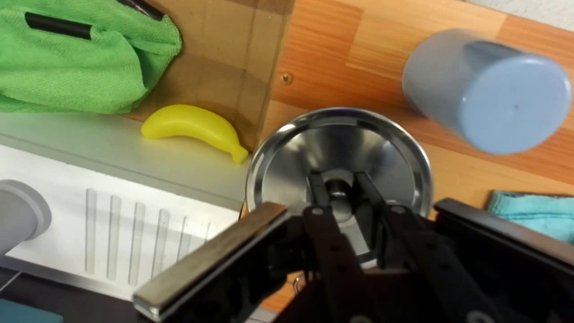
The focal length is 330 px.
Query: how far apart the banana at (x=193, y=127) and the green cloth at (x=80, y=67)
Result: It comes to 9.6 centimeters.
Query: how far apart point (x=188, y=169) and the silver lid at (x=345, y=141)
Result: It comes to 15.3 centimeters.
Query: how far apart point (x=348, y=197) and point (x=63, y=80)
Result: It comes to 23.4 centimeters.
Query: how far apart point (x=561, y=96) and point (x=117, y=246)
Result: It comes to 28.8 centimeters.
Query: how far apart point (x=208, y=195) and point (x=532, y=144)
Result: It comes to 19.7 centimeters.
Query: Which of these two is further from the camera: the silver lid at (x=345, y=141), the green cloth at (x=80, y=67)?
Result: The green cloth lies farther out.
